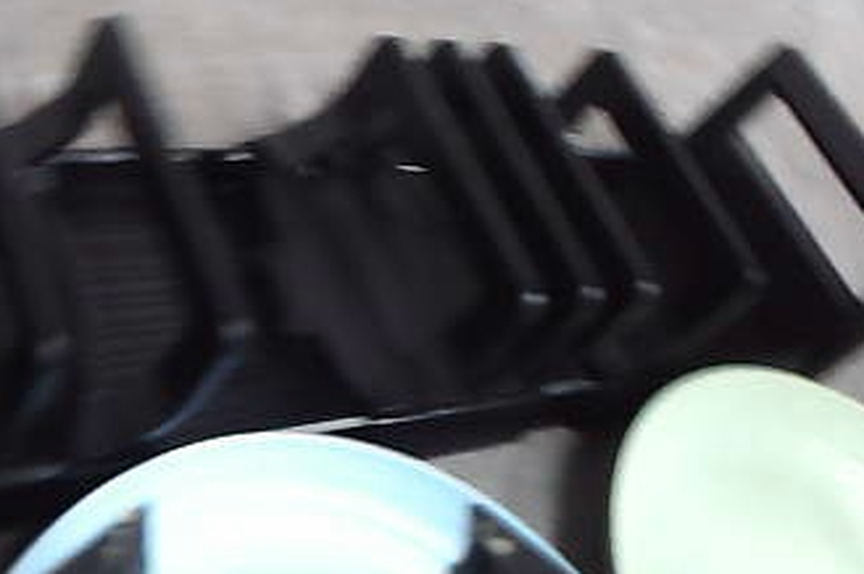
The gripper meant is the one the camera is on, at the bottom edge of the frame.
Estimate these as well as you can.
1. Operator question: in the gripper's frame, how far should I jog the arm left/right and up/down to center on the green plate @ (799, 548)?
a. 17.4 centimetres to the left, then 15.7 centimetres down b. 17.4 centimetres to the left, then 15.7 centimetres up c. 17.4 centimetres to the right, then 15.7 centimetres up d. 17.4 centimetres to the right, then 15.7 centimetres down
d. 17.4 centimetres to the right, then 15.7 centimetres down
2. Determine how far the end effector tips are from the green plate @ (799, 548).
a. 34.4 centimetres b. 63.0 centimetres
a. 34.4 centimetres
